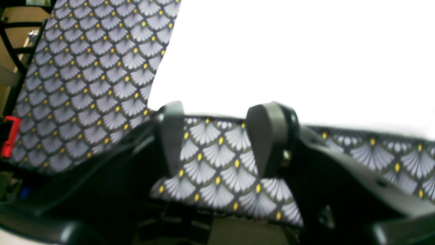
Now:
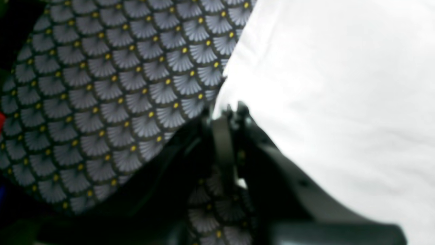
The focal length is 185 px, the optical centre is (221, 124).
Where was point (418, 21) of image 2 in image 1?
out of view
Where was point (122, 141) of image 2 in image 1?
[109, 106]
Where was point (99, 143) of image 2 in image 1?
[92, 113]
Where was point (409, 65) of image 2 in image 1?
out of view
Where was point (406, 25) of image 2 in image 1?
out of view
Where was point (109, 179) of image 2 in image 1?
[104, 138]
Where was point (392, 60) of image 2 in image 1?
out of view
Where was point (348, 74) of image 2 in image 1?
out of view
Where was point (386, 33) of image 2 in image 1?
out of view
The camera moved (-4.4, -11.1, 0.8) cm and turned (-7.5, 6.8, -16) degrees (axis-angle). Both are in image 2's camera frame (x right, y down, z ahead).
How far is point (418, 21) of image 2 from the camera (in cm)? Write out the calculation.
Same point in image 1: out of view, so can't triangulate
Depth by eye ~ 21.1 cm
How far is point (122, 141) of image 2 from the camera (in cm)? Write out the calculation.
Same point in image 1: (109, 106)
Lens distortion: small
Corrected for the turn = (109, 106) rotated by (7.5, -6.8, 16) degrees = (86, 41)
Parallax in y = 41 - 141 = -100 px
Pixels from centre = 41 - 124 = -83 px
Depth = (focal length * move down - pixels from centre * move ahead) / parallax = (185 * (-11.1) - (-83) * 0.8) / (-100) = (-2053.5 - (-66.4)) / (-100) = -1987.1 / (-100) = 19.9 cm
